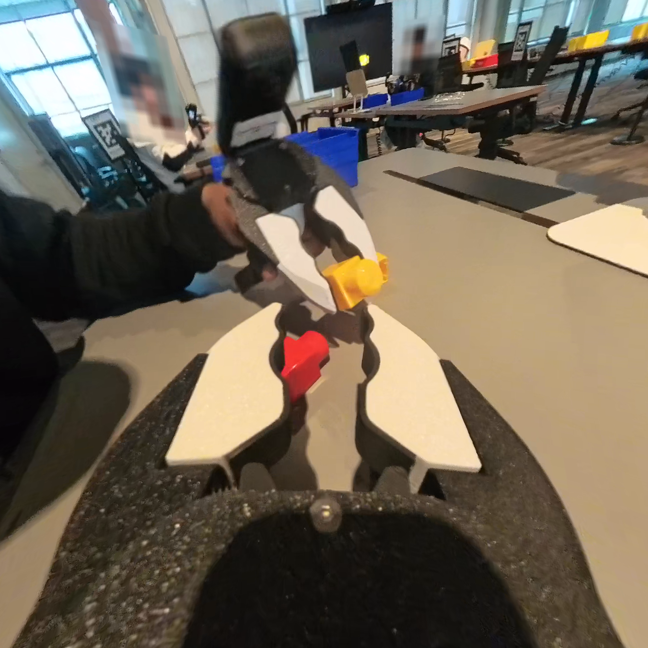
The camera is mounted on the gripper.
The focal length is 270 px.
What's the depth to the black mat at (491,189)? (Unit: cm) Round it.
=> Its depth is about 45 cm.
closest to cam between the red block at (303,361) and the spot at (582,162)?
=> The red block at (303,361).
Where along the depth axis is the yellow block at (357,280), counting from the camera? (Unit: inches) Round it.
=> That's 8 in.
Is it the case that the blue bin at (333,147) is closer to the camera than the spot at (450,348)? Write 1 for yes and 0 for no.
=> 0
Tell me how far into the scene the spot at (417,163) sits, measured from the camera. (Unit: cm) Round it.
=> About 65 cm.
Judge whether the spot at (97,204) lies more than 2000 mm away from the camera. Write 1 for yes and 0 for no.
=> 1
